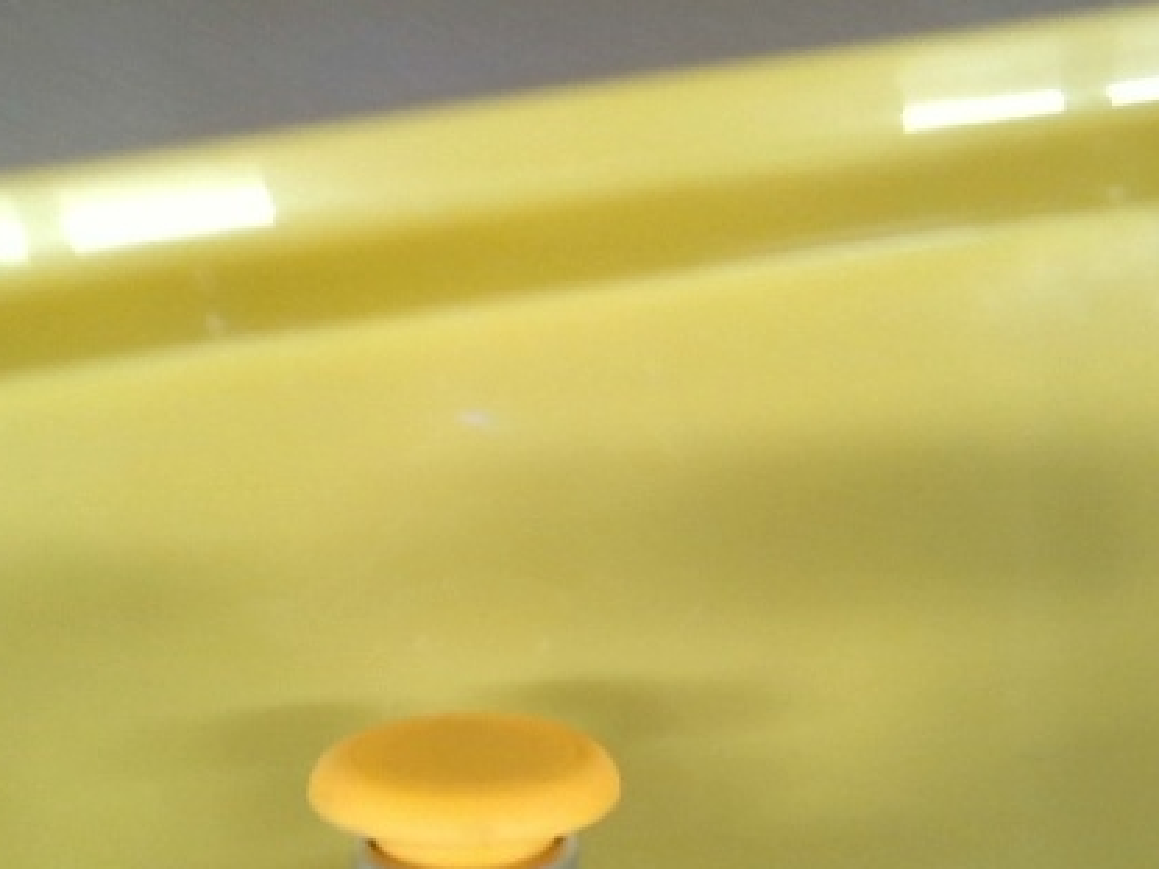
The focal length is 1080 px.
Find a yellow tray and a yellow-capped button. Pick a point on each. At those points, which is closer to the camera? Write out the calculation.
Yellow tray: at (912, 438), depth ≈ 18.3 cm
Yellow-capped button: at (461, 795), depth ≈ 12.8 cm
Comparison: 12.8 < 18.3
Answer: yellow-capped button
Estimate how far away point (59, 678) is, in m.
0.19
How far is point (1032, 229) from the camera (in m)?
0.17
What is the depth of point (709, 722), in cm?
19.1
